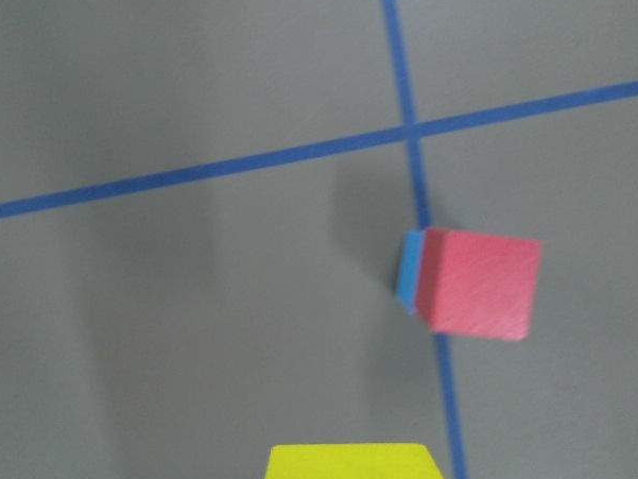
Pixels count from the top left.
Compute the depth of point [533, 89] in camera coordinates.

Its depth is about 34.4 centimeters.

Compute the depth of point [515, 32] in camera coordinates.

Its depth is about 34.0 centimeters.

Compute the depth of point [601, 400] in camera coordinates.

Its depth is about 36.2 centimeters.

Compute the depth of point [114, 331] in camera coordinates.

Its depth is about 35.5 centimeters.

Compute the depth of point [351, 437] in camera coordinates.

Its depth is about 36.3 centimeters.

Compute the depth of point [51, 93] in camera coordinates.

Its depth is about 34.2 centimeters.

